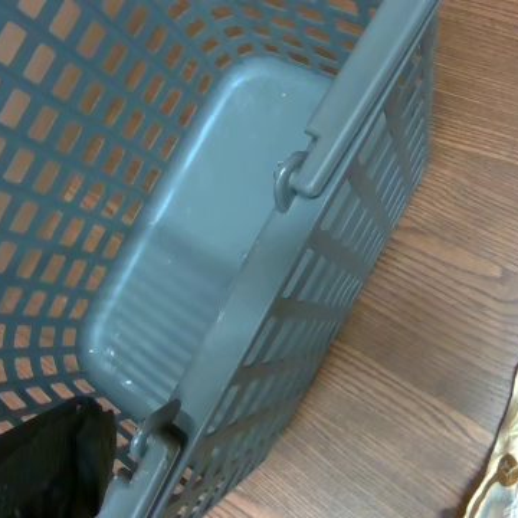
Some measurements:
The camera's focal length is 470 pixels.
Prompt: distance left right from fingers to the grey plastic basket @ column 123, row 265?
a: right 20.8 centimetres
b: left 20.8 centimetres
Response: b

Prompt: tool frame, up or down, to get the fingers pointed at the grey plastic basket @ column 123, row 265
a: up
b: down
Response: b

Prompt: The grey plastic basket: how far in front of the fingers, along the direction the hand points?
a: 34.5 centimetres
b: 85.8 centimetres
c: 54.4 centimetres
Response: a

